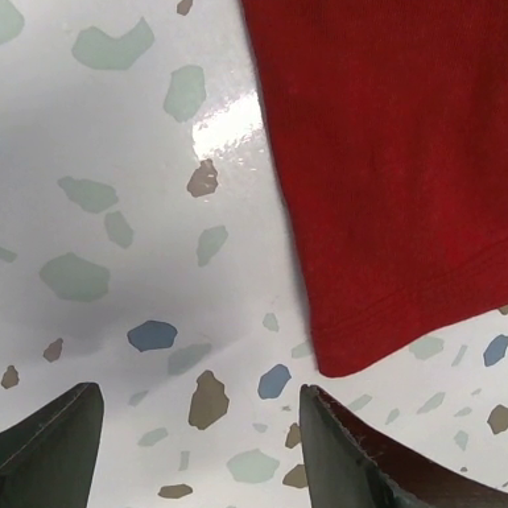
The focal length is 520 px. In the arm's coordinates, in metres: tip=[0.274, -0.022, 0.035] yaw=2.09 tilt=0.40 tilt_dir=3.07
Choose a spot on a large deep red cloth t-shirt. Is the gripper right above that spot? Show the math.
Large deep red cloth t-shirt: at (454, 127)
Going straight down, the gripper lands at: (182, 342)
Error right in the picture ≈ 0.083 m
Error up in the picture ≈ 0.068 m
Picture right, in the arm's axes = (cos(yaw), sin(yaw)) = (cos(2.09), sin(2.09)) = (-0.496, 0.868)
Picture up, in the arm's axes = (-sin(yaw), cos(yaw)) = (-0.868, -0.496)
Move = error right · picture right + error up · picture up = 0.083 · (-0.496, 0.868) + 0.068 · (-0.868, -0.496) = (-0.100, 0.038) m
New position = tip + move = (0.274, -0.022) + (-0.100, 0.038) = (0.174, 0.016) m
Distance to move = √((-0.100)² + 0.038²) = 0.107 m
Lined up (within 0.02 m)? 0.107 ≥ 0.02, so no
